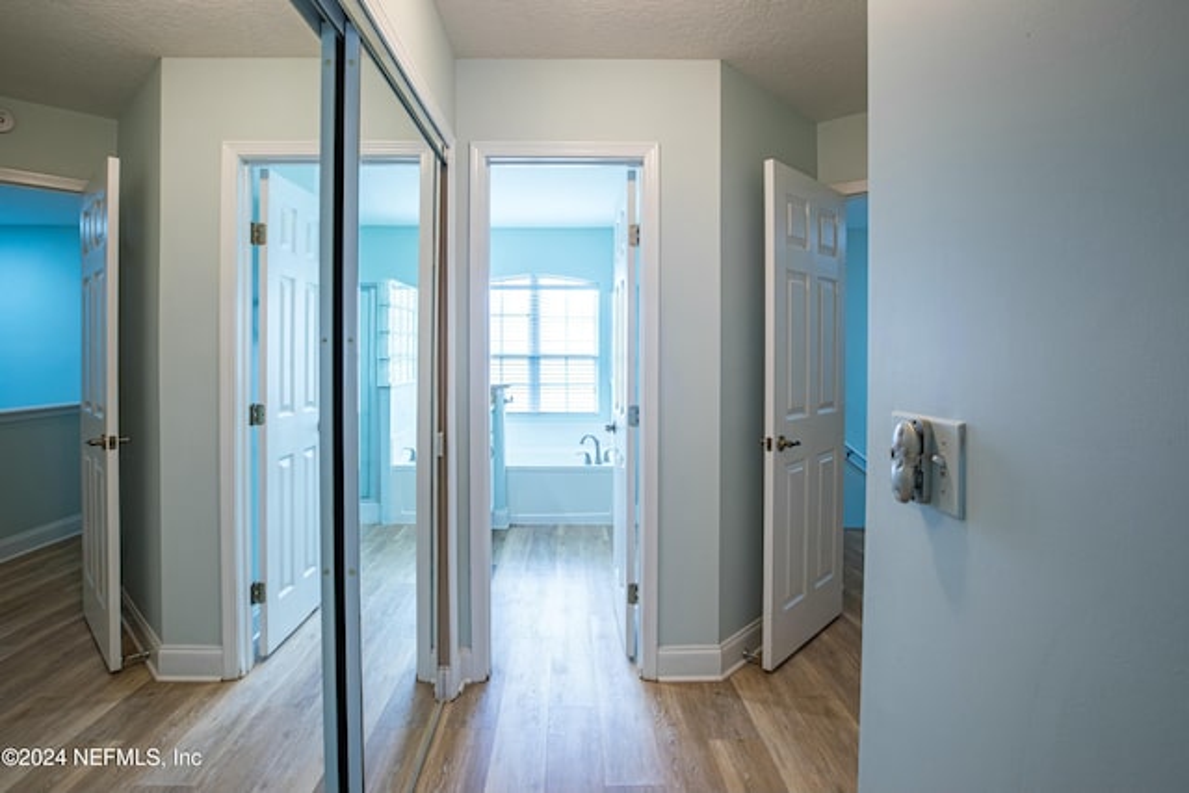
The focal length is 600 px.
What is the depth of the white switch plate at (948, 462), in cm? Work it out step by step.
Opposite edges: (945, 419), (945, 514)
Physical size ≈ 10.6 cm
Size in pixels = 514 - 419 = 95 px
Distance = focal length * physical size / size in pixels = 600 * 10.6 / 95 = 66.9 cm
